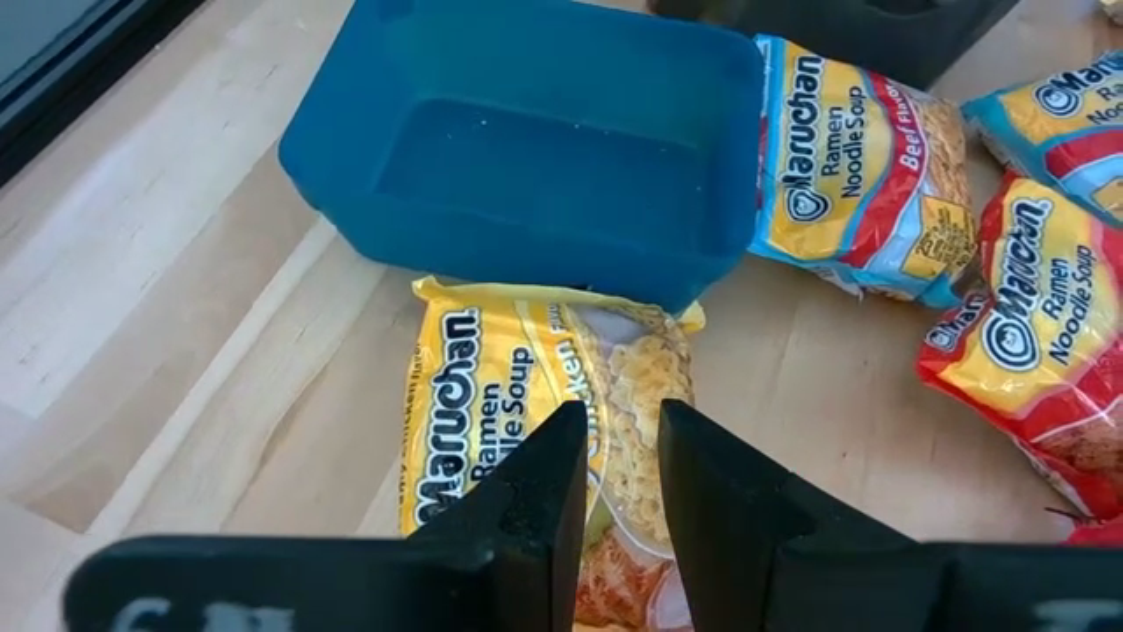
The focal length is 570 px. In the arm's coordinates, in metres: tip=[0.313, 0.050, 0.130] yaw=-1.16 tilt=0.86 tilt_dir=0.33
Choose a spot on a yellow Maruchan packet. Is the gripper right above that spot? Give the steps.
Yellow Maruchan packet: pixel (529, 348)
Spot straight below the gripper: (562, 532)
Gap right in the picture ≈ -0.016 m
Gap up in the picture ≈ 0.060 m
Picture right, in the arm's axes = (cos(yaw), sin(yaw)) = (cos(-1.16), sin(-1.16)) = (0.399, -0.917)
Picture up, in the arm's axes = (-sin(yaw), cos(yaw)) = (0.917, 0.399)
Move = gap right * picture right + gap up * picture up = -0.016 * (0.399, -0.917) + 0.060 * (0.917, 0.399) = (0.049, 0.039) m
Goal = tip + move = (0.313, 0.050) + (0.049, 0.039) = (0.362, 0.089) m
Length of the move = sqrt(0.049^2 + 0.039^2) = 0.063 m
Lined up (within 0.02 m)? 0.063 >= 0.02, so no
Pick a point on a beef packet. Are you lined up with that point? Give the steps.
Beef packet: pixel (1046, 122)
Spot straight below the gripper: (562, 532)
Gap right in the picture ≈ 0.247 m
Gap up in the picture ≈ 0.197 m
Picture right, in the arm's axes = (cos(yaw), sin(yaw)) = (cos(-1.16), sin(-1.16)) = (0.399, -0.917)
Picture up, in the arm's axes = (-sin(yaw), cos(yaw)) = (0.917, 0.399)
Move = gap right * picture right + gap up * picture up = 0.247 * (0.399, -0.917) + 0.197 * (0.917, 0.399) = (0.279, -0.148) m
Goal = tip + move = (0.313, 0.050) + (0.279, -0.148) = (0.592, -0.098) m
Length of the move = sqrt(0.279^2 + (-0.148)^2) = 0.316 m
Lined up (within 0.02 m)? 0.316 >= 0.02, so no
